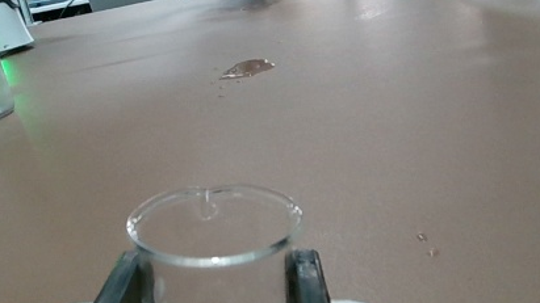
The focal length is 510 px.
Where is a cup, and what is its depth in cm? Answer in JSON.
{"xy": [214, 247], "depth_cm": 16.5}
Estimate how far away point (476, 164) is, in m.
0.310
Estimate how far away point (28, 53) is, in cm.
114.6
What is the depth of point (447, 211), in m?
0.269
